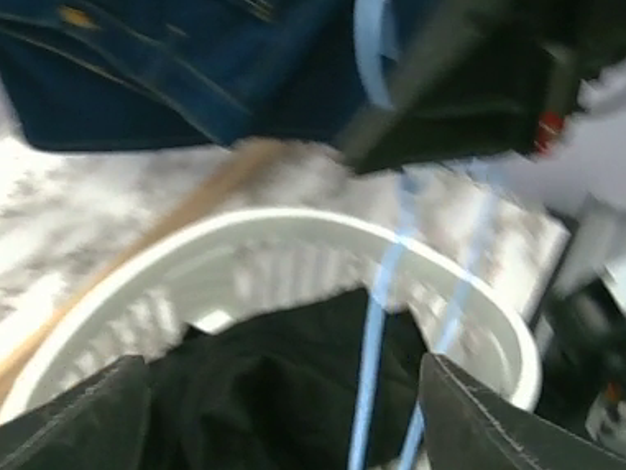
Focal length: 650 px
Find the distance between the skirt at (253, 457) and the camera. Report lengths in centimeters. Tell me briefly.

Somewhere near 41.7 cm.

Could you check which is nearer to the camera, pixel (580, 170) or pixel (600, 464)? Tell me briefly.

Going with pixel (600, 464).

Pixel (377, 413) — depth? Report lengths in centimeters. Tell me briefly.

Depth: 49.6 cm.

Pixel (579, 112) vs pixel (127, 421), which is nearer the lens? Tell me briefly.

Pixel (127, 421), by the look of it.

